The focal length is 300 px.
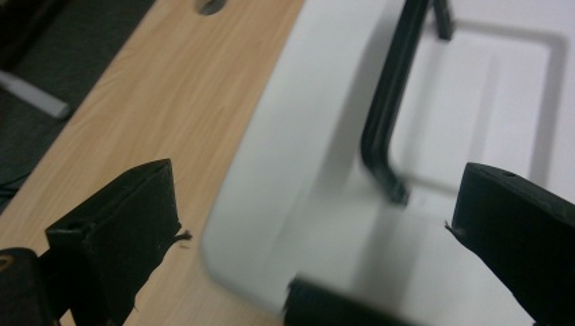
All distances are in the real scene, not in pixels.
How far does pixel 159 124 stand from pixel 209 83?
7.8 cm

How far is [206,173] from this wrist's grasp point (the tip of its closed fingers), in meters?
0.228

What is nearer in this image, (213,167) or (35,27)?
(213,167)

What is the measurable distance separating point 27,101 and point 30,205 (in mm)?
1299

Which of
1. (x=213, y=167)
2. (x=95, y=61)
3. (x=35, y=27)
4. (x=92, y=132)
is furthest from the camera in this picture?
(x=35, y=27)

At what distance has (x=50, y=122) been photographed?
1261 millimetres

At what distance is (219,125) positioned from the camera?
336 mm

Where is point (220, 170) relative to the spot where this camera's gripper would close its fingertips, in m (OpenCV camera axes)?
(-0.082, 0.000, 0.205)

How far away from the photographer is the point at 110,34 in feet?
4.481

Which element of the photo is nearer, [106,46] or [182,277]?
[182,277]

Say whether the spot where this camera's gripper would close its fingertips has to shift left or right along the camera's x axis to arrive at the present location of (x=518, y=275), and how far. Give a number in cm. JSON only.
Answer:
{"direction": "right", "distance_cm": 4.6}

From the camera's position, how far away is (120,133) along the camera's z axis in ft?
1.179

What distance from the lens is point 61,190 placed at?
13.84 inches

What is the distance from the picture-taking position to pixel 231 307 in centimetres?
27.0

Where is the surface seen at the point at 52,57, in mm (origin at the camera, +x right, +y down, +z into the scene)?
(-1115, -500, 1382)

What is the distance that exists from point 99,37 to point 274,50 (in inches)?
55.52

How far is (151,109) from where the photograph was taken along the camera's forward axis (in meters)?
0.363

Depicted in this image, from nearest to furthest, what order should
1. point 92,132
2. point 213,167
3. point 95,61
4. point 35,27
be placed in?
point 213,167 → point 92,132 → point 95,61 → point 35,27

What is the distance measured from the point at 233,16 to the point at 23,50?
1.643 metres

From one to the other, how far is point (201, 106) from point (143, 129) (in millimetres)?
77

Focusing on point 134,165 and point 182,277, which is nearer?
point 182,277

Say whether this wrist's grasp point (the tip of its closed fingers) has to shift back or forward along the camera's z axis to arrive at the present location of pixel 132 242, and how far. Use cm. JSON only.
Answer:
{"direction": "back", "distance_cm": 4.4}

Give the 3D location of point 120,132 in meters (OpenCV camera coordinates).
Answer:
(-0.206, -0.038, 0.361)

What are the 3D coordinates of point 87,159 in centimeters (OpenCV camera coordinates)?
(-24.5, -0.5, 35.7)

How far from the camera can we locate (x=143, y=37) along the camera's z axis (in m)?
0.409

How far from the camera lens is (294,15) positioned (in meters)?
0.371
